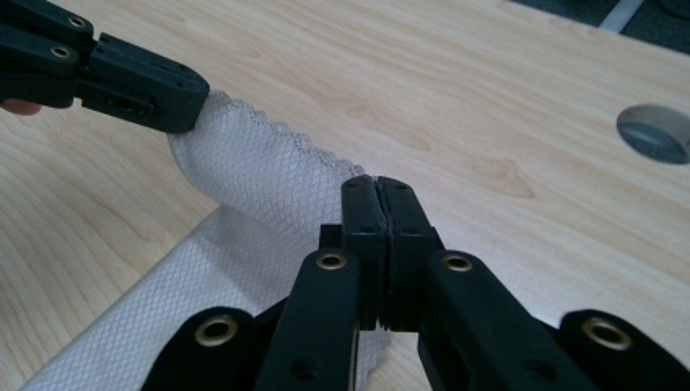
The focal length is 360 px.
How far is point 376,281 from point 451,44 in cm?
25.5

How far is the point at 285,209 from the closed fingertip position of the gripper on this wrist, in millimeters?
28

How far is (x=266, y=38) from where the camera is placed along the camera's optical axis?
304 mm

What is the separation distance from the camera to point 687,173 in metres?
0.204

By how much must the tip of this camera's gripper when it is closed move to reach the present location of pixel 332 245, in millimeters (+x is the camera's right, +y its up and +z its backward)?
(-12, -5, 29)

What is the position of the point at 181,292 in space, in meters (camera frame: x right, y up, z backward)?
(-0.084, -0.050, -0.183)

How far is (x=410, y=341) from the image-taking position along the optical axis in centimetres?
16.9

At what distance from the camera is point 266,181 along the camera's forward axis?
11.8cm

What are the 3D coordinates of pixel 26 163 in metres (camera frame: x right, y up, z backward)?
(-0.226, 0.022, -0.249)

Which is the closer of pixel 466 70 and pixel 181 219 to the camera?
pixel 181 219

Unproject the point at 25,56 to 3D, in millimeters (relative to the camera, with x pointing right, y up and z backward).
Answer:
(-96, 42, -106)

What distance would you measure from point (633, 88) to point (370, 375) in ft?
0.839

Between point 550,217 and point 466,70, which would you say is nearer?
point 550,217

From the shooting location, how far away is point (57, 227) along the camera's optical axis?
8.63 inches

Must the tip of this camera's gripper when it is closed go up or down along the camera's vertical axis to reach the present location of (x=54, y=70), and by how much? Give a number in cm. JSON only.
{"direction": "up", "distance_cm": 4.6}

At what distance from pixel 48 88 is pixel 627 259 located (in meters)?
0.261

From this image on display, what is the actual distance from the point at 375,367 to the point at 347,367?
13.0 cm

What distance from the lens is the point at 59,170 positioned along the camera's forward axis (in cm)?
24.4

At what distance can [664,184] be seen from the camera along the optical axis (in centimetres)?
20.2

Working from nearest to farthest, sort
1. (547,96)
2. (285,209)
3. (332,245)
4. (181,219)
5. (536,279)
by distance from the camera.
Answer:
1. (332,245)
2. (285,209)
3. (536,279)
4. (181,219)
5. (547,96)

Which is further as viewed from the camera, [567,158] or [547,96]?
[547,96]

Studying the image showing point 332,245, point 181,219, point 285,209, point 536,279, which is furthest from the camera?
point 181,219

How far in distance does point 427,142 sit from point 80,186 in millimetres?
233

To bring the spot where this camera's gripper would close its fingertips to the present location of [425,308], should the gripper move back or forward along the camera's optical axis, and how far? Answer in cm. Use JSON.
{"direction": "back", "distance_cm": 3.7}

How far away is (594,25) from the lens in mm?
312

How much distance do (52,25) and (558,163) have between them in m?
0.251

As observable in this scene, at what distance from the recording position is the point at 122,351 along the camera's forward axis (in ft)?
0.564
